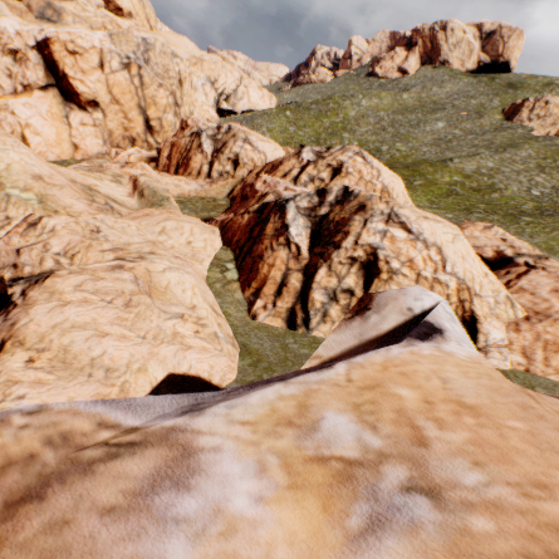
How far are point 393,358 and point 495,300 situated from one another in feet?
52.4

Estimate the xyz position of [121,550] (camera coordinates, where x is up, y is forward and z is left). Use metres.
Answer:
(-1.73, 2.40, 1.01)

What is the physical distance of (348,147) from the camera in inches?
1421

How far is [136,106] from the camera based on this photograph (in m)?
59.4

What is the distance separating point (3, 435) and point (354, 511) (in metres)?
2.80

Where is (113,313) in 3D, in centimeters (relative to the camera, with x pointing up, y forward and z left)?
(-120, 1353, 566)

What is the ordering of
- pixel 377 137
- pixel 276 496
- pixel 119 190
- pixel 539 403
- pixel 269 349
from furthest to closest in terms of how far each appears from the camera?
1. pixel 377 137
2. pixel 119 190
3. pixel 269 349
4. pixel 539 403
5. pixel 276 496

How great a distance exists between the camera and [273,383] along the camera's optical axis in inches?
173

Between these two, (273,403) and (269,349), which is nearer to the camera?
(273,403)

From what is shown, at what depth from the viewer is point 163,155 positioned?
50830 mm

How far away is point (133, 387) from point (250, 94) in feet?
266

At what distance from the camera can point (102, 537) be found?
8.15ft

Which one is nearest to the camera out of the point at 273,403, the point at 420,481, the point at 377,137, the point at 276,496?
the point at 276,496

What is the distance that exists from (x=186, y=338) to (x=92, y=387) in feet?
13.2

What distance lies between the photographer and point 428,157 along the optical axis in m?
62.9

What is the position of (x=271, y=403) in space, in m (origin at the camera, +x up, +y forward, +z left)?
(-1.27, 3.98, 0.08)

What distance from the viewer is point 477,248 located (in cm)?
2523

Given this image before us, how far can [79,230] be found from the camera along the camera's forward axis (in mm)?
17587

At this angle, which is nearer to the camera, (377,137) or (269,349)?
(269,349)

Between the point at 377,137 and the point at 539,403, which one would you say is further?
the point at 377,137

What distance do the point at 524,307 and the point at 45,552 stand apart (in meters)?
21.1

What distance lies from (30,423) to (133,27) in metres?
87.8

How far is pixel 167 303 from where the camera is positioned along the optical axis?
15141 mm
